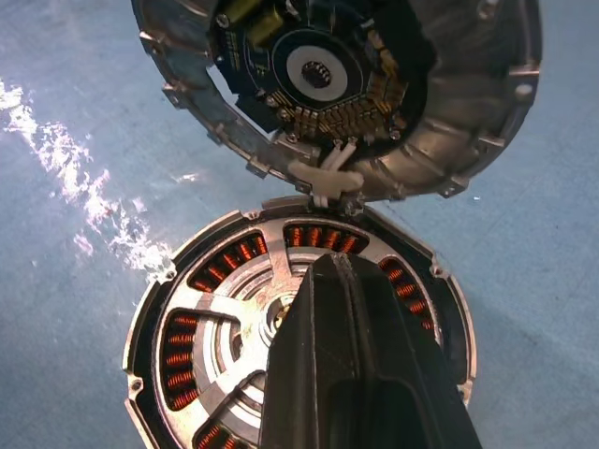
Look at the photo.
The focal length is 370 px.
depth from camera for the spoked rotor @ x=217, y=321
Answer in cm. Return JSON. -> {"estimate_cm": 10.9}
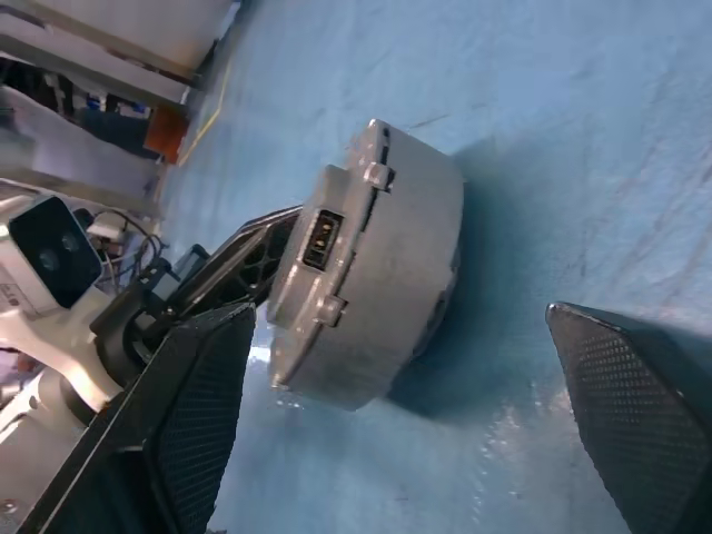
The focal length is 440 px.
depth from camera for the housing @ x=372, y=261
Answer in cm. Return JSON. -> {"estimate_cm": 10.8}
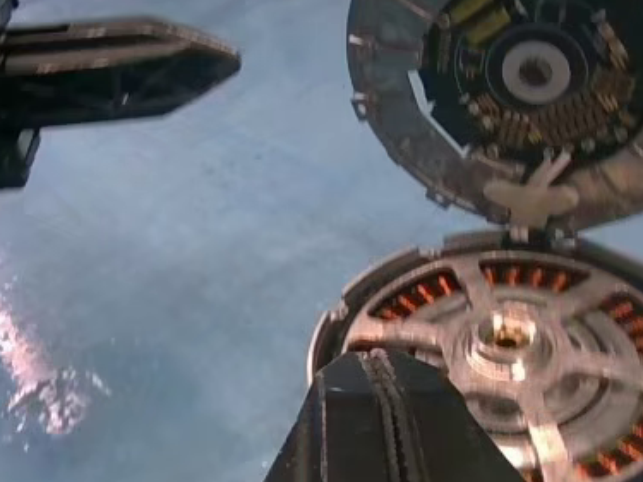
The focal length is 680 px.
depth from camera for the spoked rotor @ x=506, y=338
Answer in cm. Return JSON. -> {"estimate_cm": 16.6}
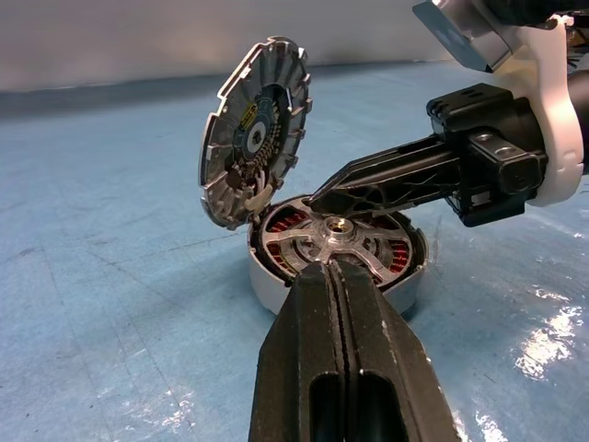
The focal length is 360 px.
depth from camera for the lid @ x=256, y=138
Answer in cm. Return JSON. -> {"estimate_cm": 15.9}
